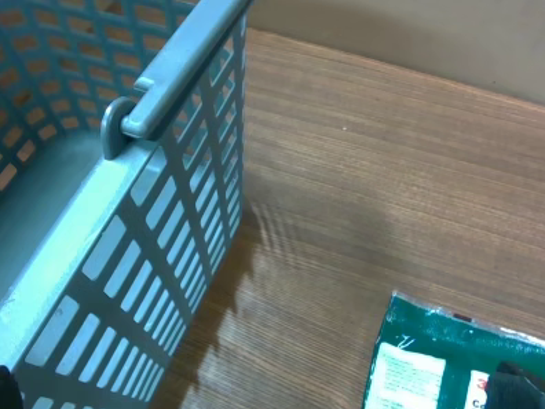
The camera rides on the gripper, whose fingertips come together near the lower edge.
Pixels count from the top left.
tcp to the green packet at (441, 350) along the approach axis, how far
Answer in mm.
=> About 210 mm, forward only.
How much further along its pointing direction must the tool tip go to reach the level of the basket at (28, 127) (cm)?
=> I'd say 37.5 cm.
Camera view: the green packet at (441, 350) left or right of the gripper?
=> Right, judging by the image.
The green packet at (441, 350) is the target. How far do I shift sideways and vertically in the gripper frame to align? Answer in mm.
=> Move 150 mm to the right and 171 mm down.
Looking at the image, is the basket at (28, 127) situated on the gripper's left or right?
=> Confirmed: left.
